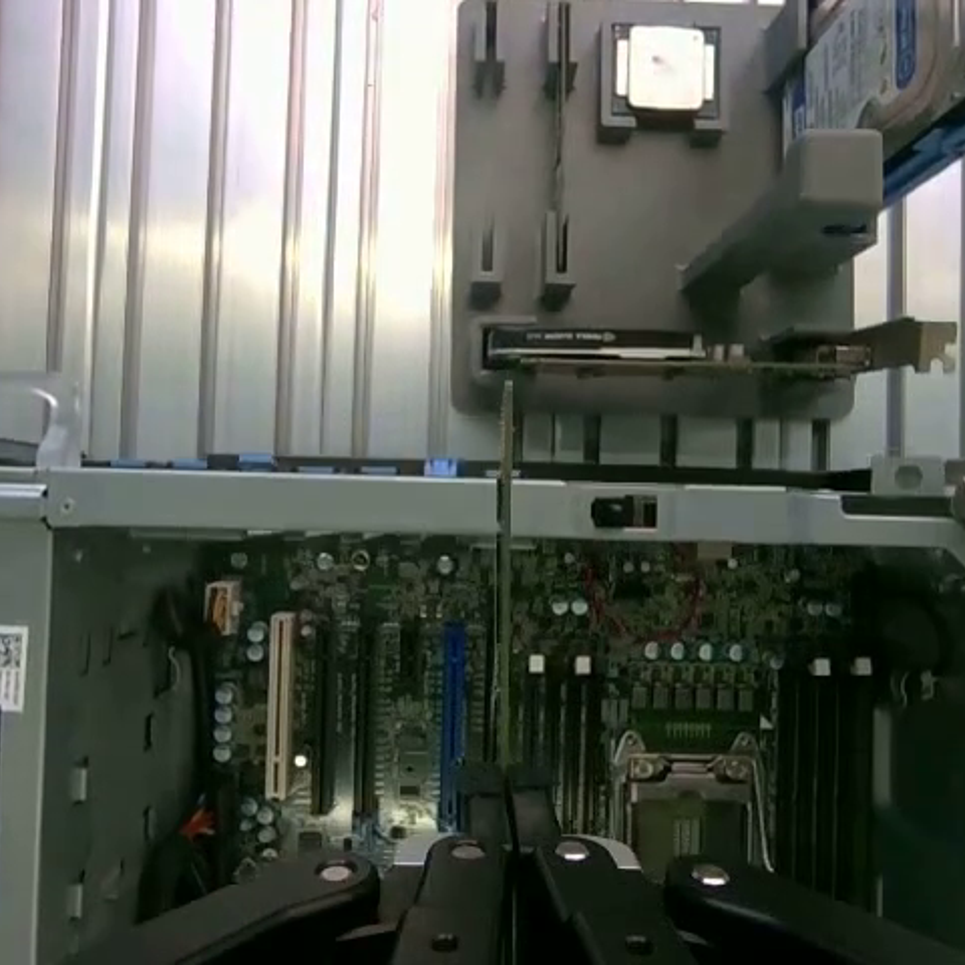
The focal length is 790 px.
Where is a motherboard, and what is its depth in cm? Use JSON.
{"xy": [358, 684], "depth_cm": 38.0}
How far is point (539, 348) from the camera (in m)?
0.331
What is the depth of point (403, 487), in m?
0.236
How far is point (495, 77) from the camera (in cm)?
39.7
